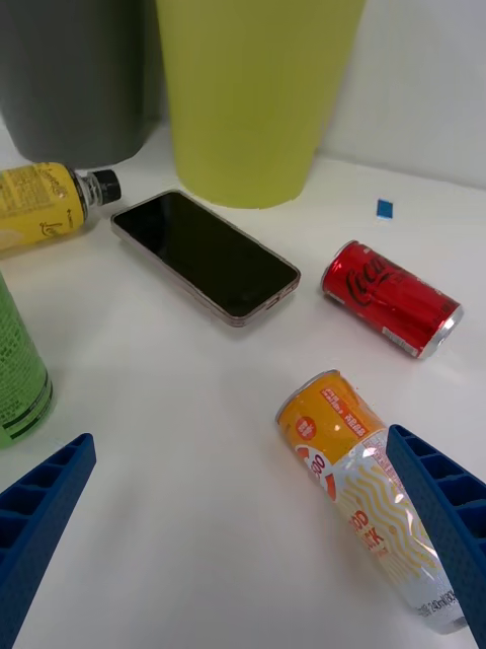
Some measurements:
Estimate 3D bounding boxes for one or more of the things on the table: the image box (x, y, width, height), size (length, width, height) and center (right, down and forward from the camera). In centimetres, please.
- orange and white can: [276, 370, 190, 263]; [13.0, 4.1, 5.4]; [7.1, 9.5, 22.2] cm

